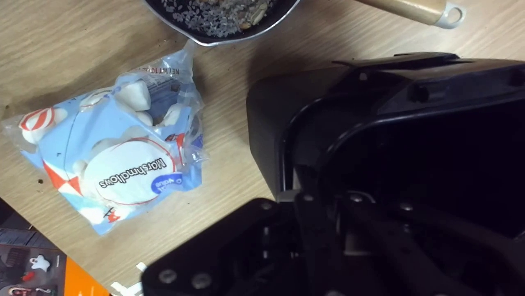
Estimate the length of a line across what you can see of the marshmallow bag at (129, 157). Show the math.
True span ~ 13.0 cm
Endpoints: (100, 88), (151, 207)
Apparent span = sqrt((151 - 100)**2 + (207 - 88)**2) = 129 px
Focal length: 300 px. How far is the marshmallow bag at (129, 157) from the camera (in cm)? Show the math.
Distance = focal length * true span / apparent span = 300 * 13.0 / 129 = 30.2 cm
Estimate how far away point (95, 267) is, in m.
0.404
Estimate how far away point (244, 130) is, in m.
0.374
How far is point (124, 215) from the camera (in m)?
0.325
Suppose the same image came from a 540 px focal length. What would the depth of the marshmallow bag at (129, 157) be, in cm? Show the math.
Distance = focal length * true span / apparent span = 540 * 13.0 / 129 = 54.4 cm
